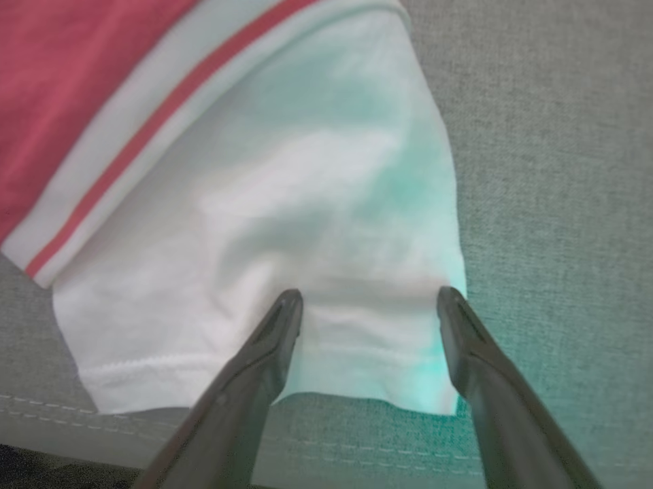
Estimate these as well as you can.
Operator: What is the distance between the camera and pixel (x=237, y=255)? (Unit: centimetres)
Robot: 9.9
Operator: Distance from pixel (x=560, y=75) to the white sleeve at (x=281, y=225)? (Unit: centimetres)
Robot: 10.6
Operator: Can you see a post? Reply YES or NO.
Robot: NO
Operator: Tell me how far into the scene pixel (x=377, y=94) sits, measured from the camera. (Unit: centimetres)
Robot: 9.0
